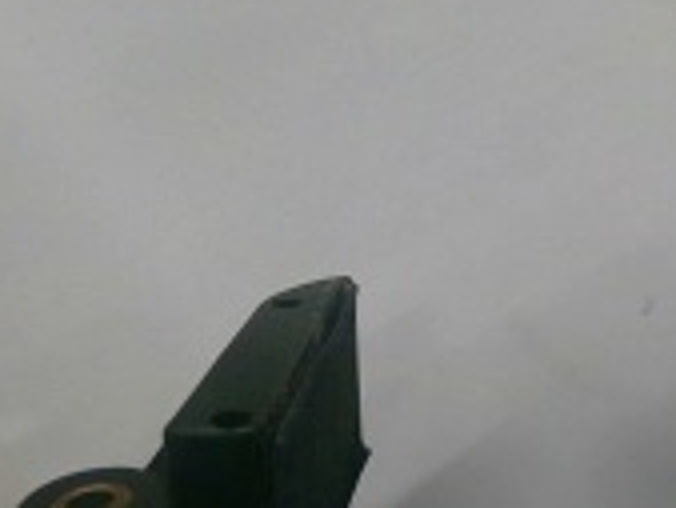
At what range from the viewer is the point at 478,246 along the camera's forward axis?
138 mm

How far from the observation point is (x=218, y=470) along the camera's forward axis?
0.230 feet

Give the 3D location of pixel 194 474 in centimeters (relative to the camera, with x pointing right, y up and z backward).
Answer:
(-1.1, -1.7, -7.1)

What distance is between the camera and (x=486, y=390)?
0.122m

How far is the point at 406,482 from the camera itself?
0.379 ft

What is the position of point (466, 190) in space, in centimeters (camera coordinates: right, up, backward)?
(2.2, 1.1, -14.6)

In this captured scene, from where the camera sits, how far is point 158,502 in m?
0.069

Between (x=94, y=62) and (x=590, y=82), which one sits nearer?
(x=590, y=82)

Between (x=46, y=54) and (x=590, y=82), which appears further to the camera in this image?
(x=46, y=54)

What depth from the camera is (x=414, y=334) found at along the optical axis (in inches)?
5.11

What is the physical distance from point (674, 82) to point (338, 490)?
0.345ft

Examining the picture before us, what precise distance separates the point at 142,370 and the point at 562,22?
103 mm

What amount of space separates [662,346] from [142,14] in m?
0.127

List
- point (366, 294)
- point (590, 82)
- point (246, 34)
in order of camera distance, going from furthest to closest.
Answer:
point (246, 34)
point (590, 82)
point (366, 294)

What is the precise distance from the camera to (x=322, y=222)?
0.147 meters

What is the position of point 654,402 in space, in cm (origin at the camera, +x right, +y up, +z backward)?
(4.4, -2.1, -11.6)

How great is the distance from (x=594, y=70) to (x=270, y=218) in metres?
0.067

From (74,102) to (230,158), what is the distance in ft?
0.117

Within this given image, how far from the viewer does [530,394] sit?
120 mm

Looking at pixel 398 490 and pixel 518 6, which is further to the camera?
pixel 518 6

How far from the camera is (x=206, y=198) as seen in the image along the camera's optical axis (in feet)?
0.506

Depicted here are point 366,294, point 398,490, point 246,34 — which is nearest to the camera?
point 398,490

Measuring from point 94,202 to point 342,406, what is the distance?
0.268 feet
